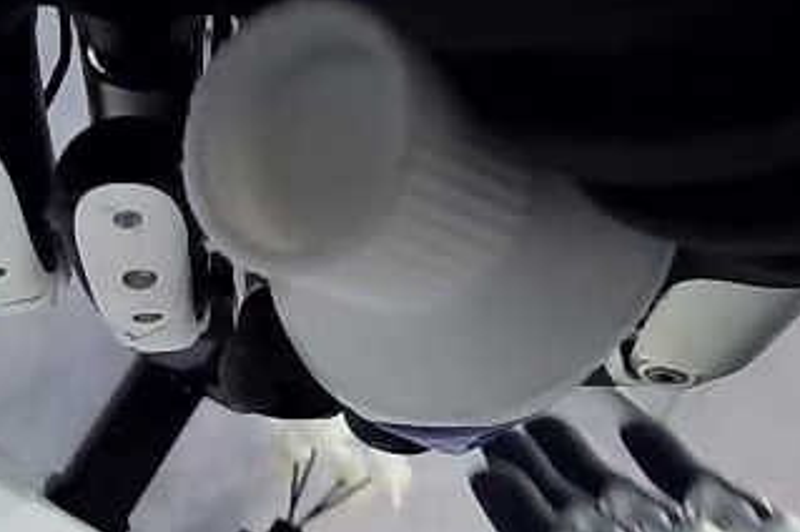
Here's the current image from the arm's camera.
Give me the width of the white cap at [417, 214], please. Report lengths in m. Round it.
My estimate is 0.05 metres.
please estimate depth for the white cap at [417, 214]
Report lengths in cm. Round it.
It's about 6 centimetres away.
